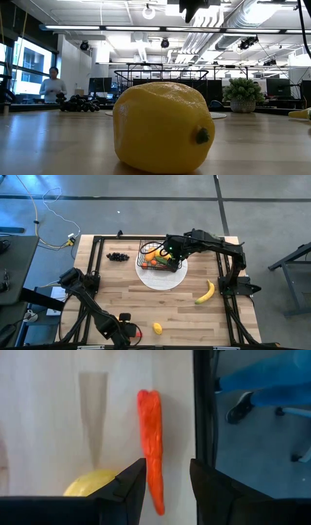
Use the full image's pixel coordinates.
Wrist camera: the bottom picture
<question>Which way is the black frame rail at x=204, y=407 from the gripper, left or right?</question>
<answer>right</answer>
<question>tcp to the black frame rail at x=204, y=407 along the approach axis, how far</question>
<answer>0.10 m</answer>
